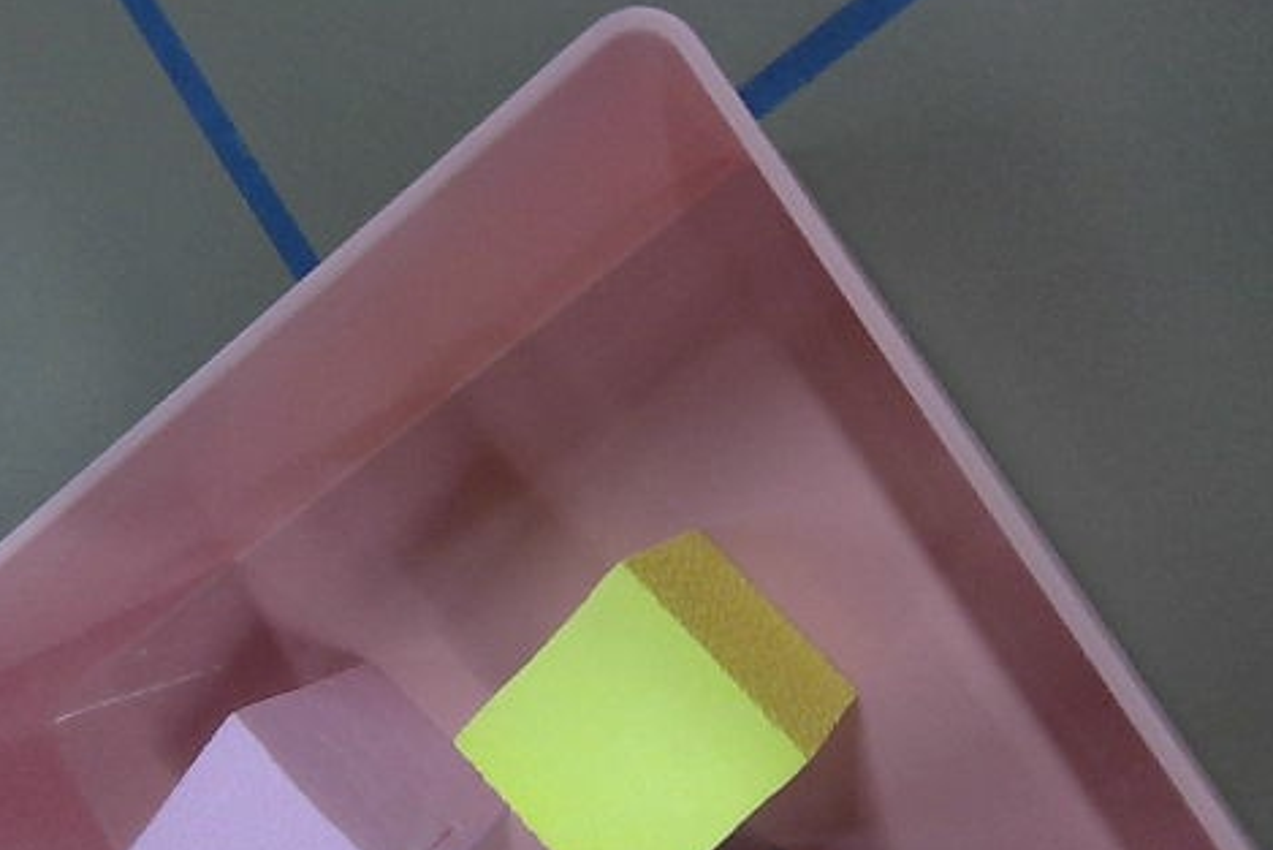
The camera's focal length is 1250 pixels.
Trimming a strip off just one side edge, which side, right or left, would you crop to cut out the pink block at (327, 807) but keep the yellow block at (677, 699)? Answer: left
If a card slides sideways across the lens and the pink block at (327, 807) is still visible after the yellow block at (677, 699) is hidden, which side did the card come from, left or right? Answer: right
